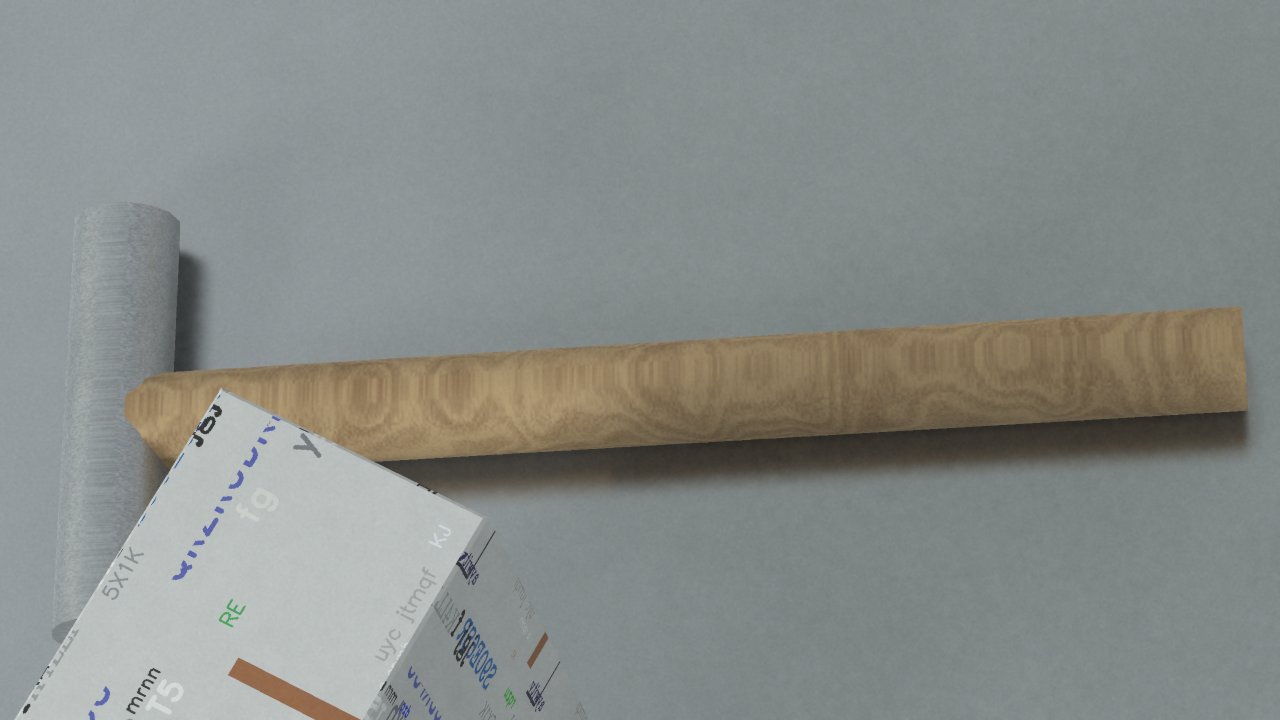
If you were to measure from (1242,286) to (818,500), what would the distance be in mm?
116

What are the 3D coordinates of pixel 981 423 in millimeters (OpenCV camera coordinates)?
(82, 15, 1048)

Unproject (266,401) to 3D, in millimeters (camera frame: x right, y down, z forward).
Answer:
(-91, 10, 1063)

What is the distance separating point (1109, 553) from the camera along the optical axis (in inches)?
41.03

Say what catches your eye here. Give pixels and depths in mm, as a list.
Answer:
- hammer [575,387]: 1052 mm

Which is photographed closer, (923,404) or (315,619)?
(315,619)

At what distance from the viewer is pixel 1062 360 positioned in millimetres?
1036

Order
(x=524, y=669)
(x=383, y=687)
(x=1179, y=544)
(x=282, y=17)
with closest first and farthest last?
(x=383, y=687) → (x=524, y=669) → (x=1179, y=544) → (x=282, y=17)

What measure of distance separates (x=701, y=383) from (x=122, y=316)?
14.6 centimetres

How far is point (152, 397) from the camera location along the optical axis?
3.504 feet

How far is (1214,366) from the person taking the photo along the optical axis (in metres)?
1.031

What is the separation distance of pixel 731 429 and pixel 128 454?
147 mm

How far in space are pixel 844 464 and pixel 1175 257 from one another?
96mm

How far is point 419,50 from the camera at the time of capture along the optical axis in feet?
3.690

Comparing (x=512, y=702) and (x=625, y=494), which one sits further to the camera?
(x=625, y=494)

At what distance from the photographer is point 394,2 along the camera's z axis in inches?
44.54

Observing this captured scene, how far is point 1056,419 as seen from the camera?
1.046 meters

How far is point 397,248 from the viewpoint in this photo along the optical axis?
3.618 ft
